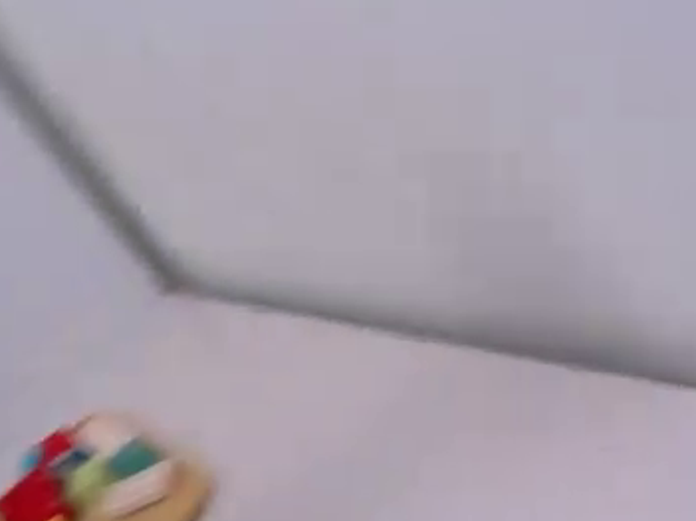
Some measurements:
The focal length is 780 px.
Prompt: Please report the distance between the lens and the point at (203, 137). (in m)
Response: About 0.603 meters

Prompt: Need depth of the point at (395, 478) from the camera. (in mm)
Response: About 478 millimeters

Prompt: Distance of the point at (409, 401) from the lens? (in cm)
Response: About 53.3 centimeters

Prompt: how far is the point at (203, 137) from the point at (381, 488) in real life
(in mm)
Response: About 298 millimeters

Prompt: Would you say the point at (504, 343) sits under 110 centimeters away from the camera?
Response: Yes

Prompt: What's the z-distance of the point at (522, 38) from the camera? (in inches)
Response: About 14.4 inches

